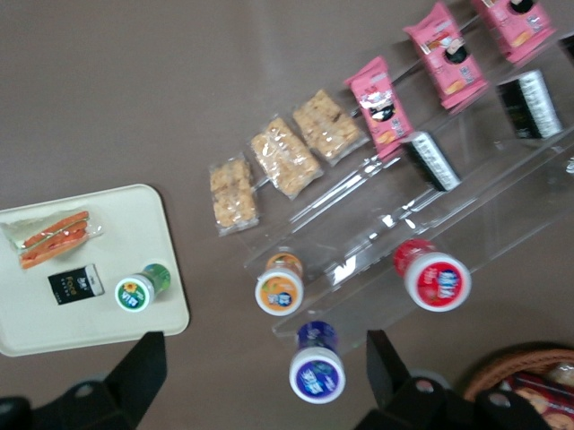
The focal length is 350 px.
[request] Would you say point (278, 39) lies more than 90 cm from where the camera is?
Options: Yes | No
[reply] No
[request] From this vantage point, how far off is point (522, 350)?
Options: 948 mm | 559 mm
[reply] 559 mm
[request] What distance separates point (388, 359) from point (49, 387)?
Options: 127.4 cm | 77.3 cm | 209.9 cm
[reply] 77.3 cm
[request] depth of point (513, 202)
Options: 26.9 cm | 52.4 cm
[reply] 52.4 cm
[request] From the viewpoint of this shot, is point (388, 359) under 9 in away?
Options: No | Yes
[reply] Yes
